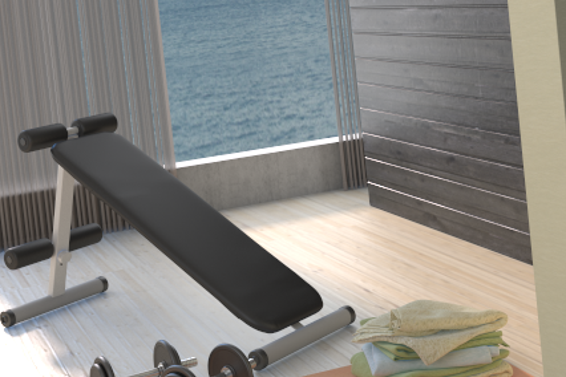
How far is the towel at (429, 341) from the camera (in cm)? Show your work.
Opposite edges: (358, 327), (503, 327)
Real span ≈ 43.1 cm
Apparent span = 503 - 358 = 145 px
Focal length ≈ 1180 px
Depth = focal length * real span / apparent span = 1180 * 43.1 / 145 = 350.7 cm
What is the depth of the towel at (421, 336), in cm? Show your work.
Opposite edges: (353, 339), (506, 315)
Real span ≈ 46.0 cm
Apparent span = sqrt((506 - 353)^2 + (339 - 315)^2) = 155 px
Depth = focal length * real span / apparent span = 1180 * 46.0 / 155 = 350.2 cm
